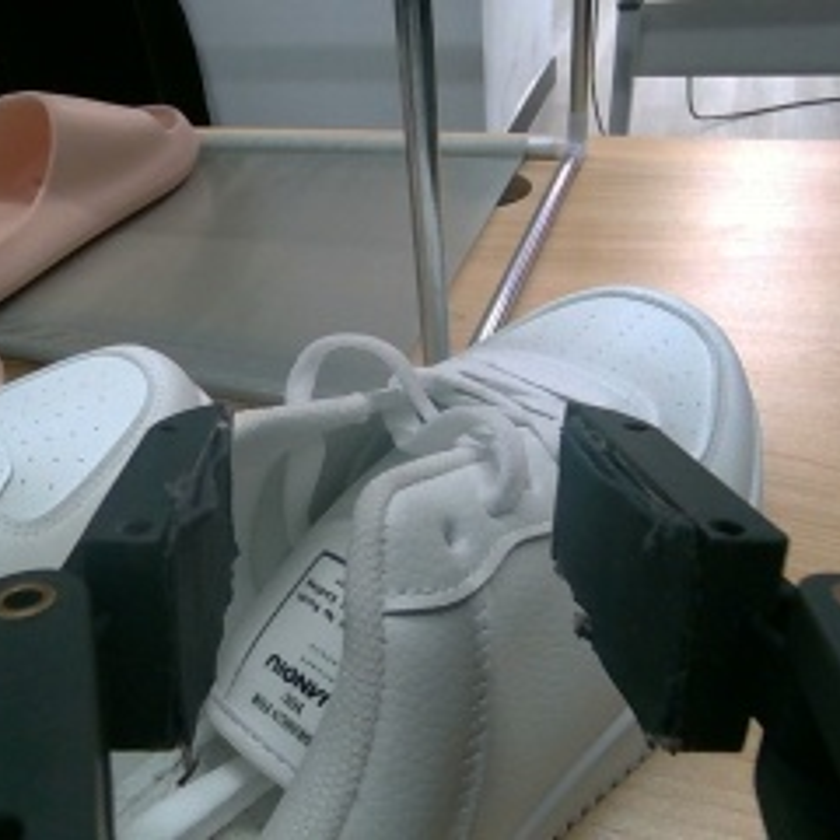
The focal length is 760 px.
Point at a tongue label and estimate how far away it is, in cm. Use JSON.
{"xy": [278, 694], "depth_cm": 15.6}
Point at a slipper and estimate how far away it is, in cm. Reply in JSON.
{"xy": [68, 162], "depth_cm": 42.6}
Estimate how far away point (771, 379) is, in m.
0.29
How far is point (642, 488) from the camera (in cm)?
8.2
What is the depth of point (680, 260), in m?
0.36
